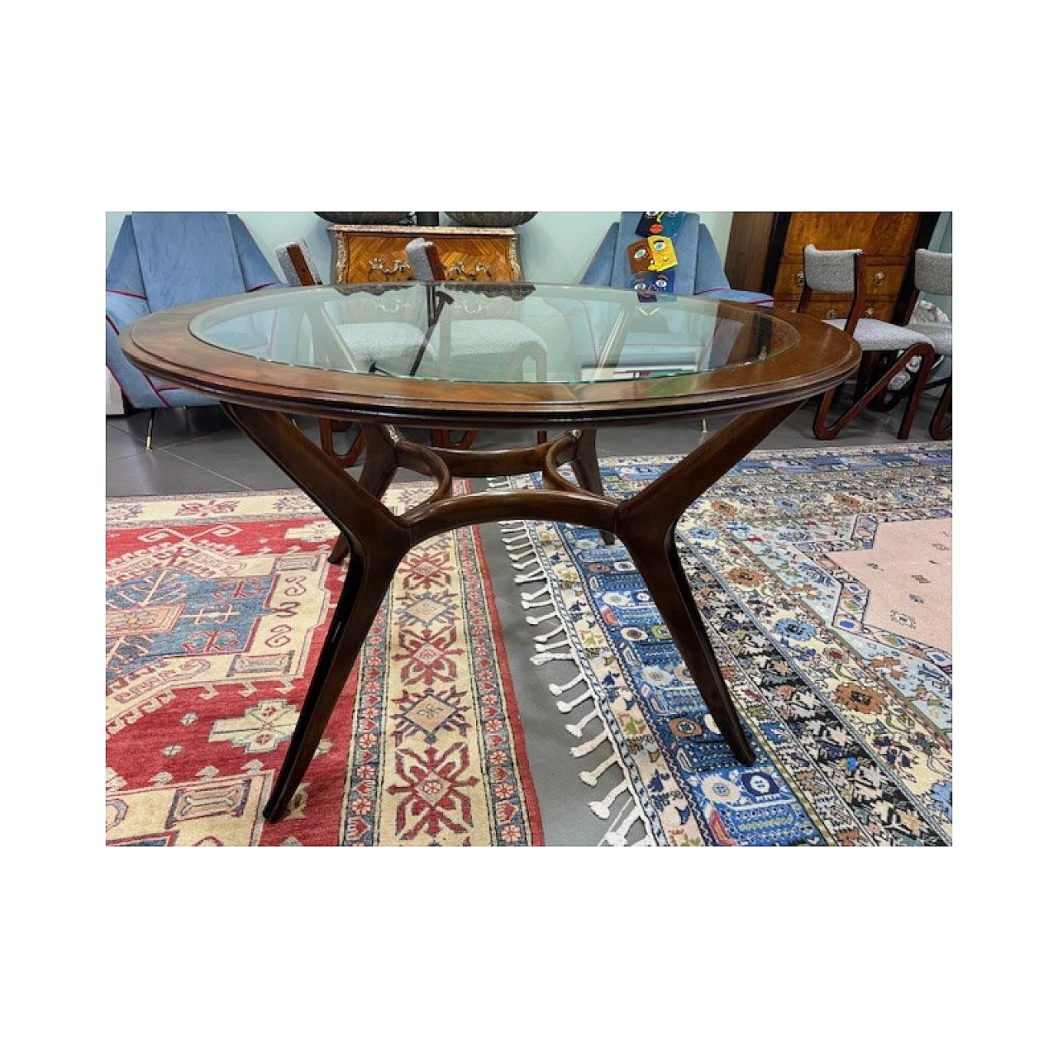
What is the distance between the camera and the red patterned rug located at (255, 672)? 5.9 feet.
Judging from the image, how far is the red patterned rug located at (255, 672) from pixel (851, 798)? 3.9 feet.
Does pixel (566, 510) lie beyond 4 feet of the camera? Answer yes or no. Yes.
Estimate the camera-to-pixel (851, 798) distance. 5.0 feet.
